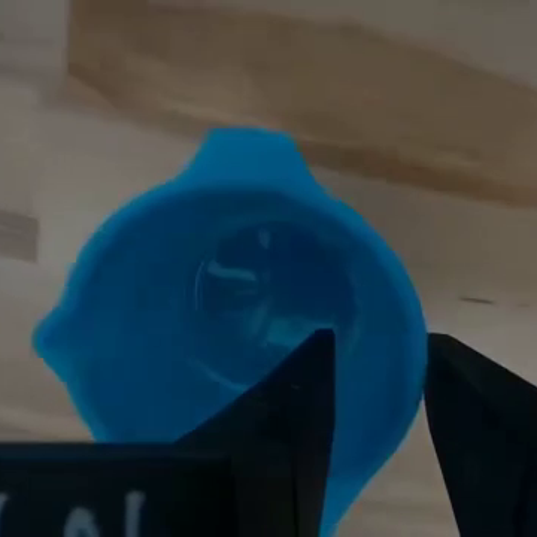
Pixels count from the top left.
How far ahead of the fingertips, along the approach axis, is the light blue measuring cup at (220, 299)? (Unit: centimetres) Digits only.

2.2

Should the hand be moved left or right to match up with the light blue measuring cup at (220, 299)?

left

